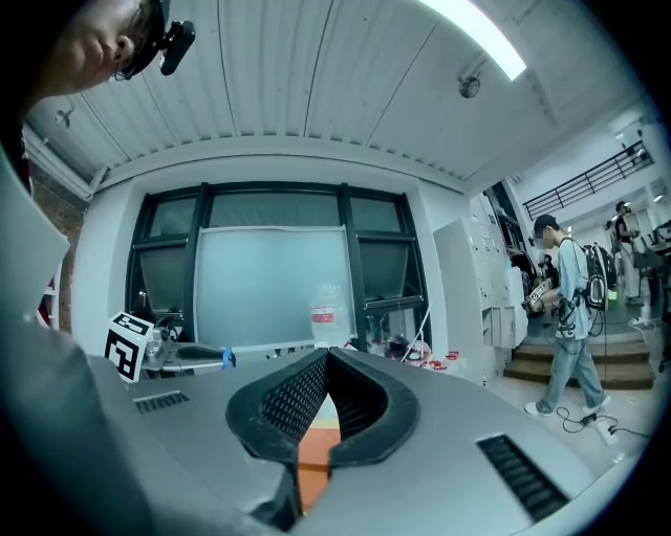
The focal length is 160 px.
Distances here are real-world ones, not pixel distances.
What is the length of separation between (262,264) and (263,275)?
114 millimetres

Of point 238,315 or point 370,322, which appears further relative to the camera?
point 370,322

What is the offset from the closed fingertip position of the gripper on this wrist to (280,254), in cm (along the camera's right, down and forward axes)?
(-51.9, -19.3, 140.7)

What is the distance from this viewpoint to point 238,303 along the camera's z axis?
1334 millimetres

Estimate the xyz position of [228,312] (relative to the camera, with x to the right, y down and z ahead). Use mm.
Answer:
(-985, 406, 1292)

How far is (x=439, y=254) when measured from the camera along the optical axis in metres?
1.56

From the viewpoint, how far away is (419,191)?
1.74m

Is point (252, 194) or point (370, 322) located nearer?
point (252, 194)

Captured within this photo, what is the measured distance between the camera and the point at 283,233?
155.9 cm

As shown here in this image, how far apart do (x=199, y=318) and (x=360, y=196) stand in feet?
7.46

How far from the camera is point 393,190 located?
1.93 metres

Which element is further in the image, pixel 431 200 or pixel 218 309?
pixel 431 200

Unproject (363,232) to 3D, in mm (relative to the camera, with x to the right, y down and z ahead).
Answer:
(322, -396, 1691)

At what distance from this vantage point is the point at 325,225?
1.77 metres

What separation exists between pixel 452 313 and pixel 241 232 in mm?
2319

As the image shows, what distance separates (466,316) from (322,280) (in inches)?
58.10

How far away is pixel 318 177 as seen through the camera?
5.371ft

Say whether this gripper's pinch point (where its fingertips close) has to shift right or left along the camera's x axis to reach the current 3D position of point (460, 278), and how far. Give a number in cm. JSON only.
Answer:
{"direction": "right", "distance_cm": 125.1}

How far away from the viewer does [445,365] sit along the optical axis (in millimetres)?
1112

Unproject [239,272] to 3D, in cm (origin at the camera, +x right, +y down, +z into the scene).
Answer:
(-89.9, 3.5, 138.4)

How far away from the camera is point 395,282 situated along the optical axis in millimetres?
1970

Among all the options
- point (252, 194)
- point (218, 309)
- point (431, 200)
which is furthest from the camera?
point (431, 200)

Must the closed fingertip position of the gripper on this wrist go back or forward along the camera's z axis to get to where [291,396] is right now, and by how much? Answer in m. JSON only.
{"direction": "back", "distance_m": 0.037}

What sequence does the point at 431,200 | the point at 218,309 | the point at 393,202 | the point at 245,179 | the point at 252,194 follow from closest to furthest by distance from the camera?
the point at 218,309 → the point at 245,179 → the point at 252,194 → the point at 431,200 → the point at 393,202

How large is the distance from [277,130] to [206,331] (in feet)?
6.80

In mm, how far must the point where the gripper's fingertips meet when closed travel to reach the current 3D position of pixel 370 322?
2047

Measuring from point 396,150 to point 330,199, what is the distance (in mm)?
1018
